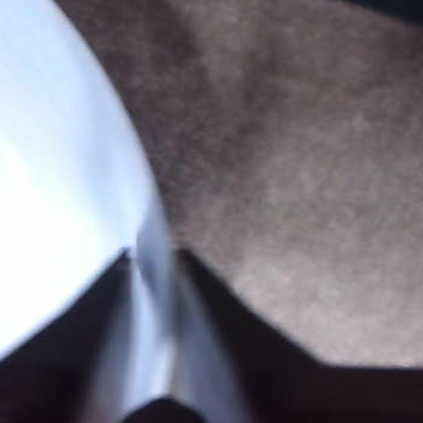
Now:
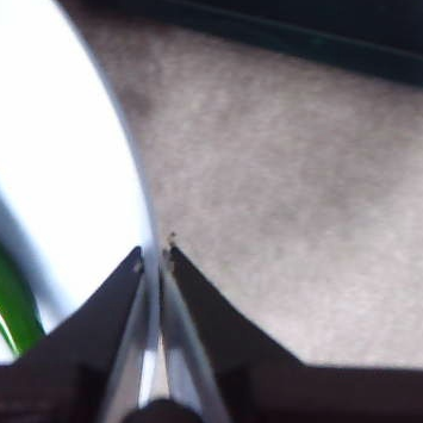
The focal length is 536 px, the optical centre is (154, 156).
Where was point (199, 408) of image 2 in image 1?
on the gripper
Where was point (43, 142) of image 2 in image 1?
out of view
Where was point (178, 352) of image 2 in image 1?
on the gripper
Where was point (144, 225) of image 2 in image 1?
moved
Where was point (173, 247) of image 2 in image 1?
on the gripper
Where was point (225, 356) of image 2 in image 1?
on the gripper
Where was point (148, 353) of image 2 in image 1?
moved
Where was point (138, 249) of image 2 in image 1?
on the gripper
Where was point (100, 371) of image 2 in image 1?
on the gripper
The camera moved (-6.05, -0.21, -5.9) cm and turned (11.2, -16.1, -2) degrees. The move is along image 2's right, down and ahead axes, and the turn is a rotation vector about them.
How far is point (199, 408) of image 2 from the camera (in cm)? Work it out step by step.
Match in image 1: it moves with the camera, so can't triangulate
Depth ≈ 8.5 cm
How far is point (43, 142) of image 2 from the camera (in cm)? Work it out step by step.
Match in image 1: out of view, so can't triangulate
Depth ≈ 15.5 cm
